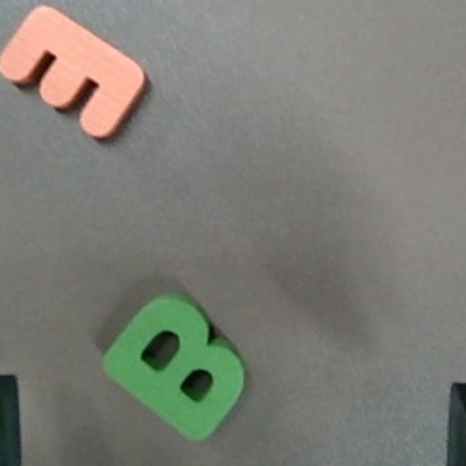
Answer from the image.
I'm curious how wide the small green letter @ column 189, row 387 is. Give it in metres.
Probably around 0.031 metres.

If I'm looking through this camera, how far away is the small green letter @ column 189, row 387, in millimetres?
It's roughly 177 millimetres from the lens.

